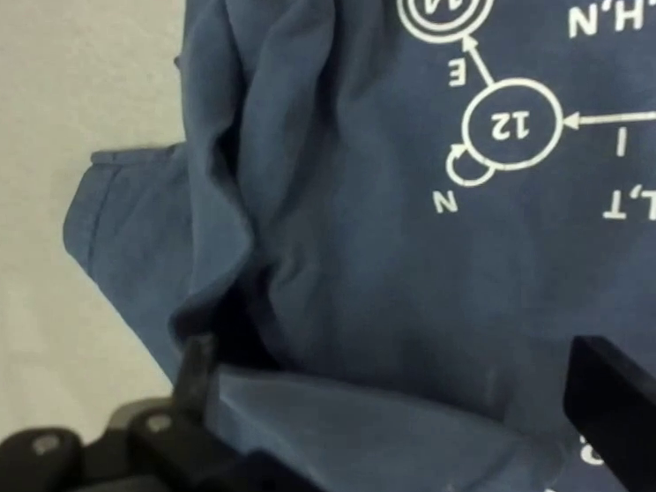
1. Find a blue t-shirt. Give the pixel, then the depth in cm. It may not be in the frame, in which case answer "absent".
(403, 228), 21.0 centimeters
2. Find the distance between the surface at (184, 458) and the camera.
10.1 centimeters
3. From where this photo was taken, how far away is the surface at (549, 289)?
20.8 centimeters
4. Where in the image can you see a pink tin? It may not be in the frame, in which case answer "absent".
absent
